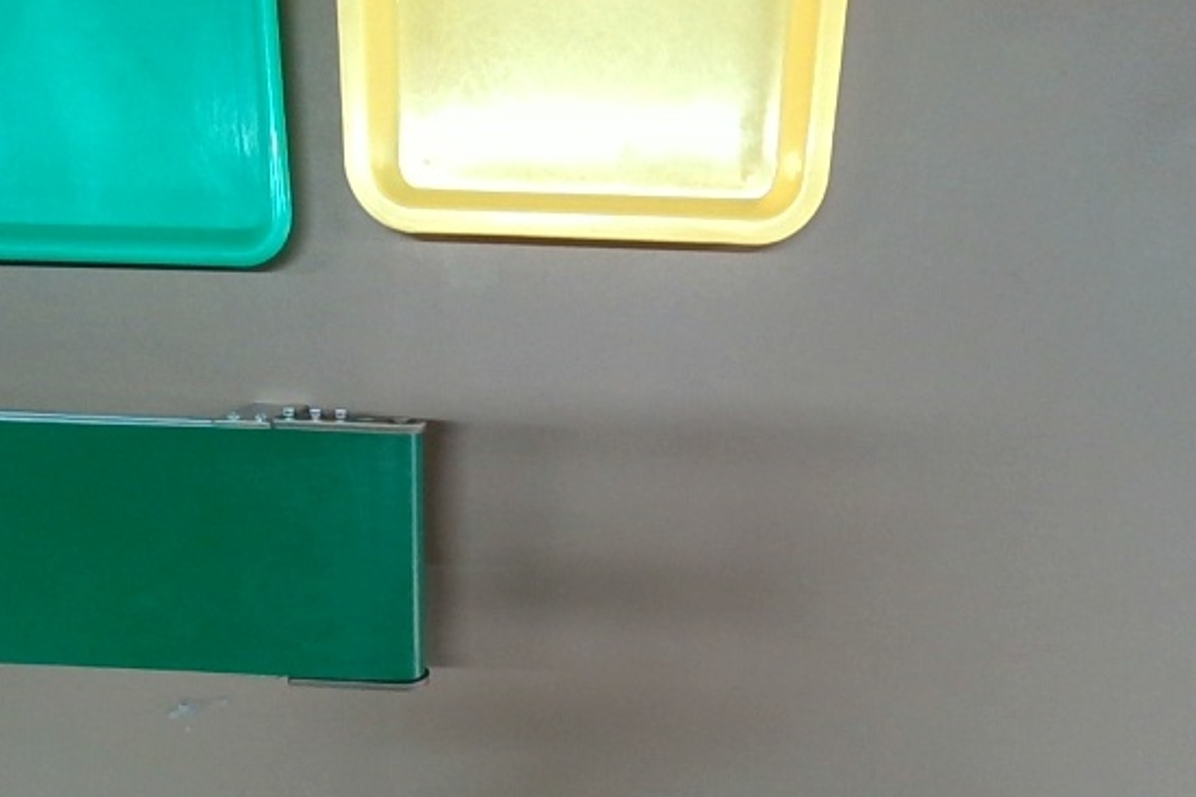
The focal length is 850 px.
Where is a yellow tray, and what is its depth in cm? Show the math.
Position in the image: (611, 118)
Opposite edges: (345, 121), (833, 121)
Span in pixels = 833 - 345 = 488 px
Physical span ≈ 26.5 cm
Distance = focal length × physical span / span in pixels = 850 × 26.5 / 488 = 46.2 cm
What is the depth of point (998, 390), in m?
0.52
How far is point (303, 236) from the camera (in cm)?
49.6
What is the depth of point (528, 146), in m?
0.48
